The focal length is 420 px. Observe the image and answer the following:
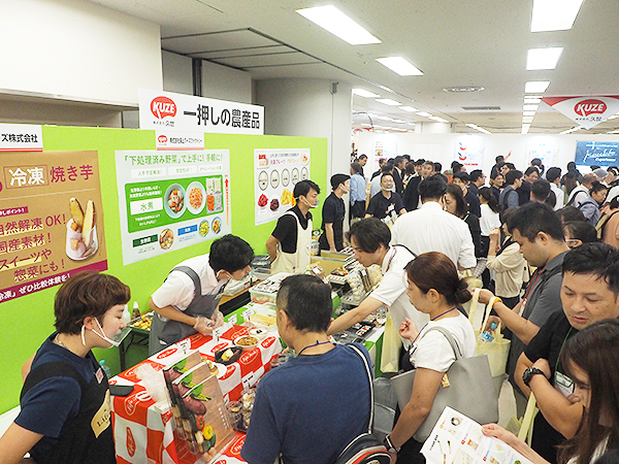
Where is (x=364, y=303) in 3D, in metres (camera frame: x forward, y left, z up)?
(2.64, -0.35, -0.46)

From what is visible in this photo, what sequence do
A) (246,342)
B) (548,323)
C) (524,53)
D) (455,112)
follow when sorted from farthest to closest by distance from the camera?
(455,112)
(524,53)
(246,342)
(548,323)

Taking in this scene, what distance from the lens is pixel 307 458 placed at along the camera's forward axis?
1583mm

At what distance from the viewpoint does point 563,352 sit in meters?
1.38

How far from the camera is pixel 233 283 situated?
4402 millimetres

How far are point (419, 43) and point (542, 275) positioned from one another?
3.53m

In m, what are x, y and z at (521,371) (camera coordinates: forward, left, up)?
(2.03, -1.04, -0.68)

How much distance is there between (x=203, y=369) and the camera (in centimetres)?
201

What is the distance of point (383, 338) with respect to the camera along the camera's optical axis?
3229 millimetres

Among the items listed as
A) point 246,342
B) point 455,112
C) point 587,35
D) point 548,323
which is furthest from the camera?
point 455,112

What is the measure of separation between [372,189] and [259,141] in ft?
13.0

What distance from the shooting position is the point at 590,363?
4.13 feet

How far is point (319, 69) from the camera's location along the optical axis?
22.7ft

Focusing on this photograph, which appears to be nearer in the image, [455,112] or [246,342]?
[246,342]

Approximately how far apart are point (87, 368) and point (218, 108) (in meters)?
3.43

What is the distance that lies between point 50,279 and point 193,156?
1.87 m

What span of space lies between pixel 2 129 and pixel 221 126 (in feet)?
7.64

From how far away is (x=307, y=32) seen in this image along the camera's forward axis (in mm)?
4570

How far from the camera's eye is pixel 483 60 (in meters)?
5.68

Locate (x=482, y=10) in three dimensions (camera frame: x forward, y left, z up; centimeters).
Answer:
(367, -153, 195)

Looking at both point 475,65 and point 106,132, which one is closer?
point 106,132

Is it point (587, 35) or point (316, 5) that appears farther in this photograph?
point (587, 35)

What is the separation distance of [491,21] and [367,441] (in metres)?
3.96
